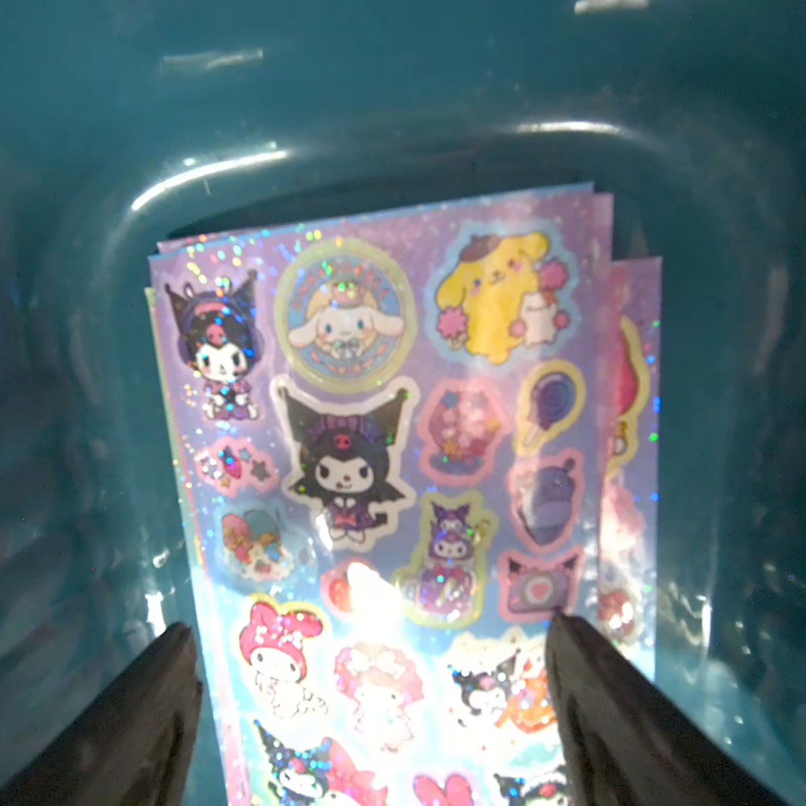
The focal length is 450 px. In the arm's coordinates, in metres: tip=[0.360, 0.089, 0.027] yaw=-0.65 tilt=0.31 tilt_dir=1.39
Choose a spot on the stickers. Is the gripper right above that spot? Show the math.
Stickers: pixel (375, 418)
Going straight down, the gripper lands at: (379, 638)
Gap right in the picture ≈ -0.001 m
Gap up in the picture ≈ 0.046 m
Picture right, in the arm's axes = (cos(yaw), sin(yaw)) = (cos(-0.65), sin(-0.65)) = (0.796, -0.605)
Picture up, in the arm's axes = (-sin(yaw), cos(yaw)) = (0.605, 0.796)
Move = gap right · picture right + gap up · picture up = -0.001 · (0.796, -0.605) + 0.046 · (0.605, 0.796) = (0.027, 0.037) m
New position = tip + move = (0.360, 0.089) + (0.027, 0.037) = (0.387, 0.126) m
Distance to move = √(0.027² + 0.037²) = 0.046 m
Lined up (within 0.02 m)? 0.046 ≥ 0.02, so no
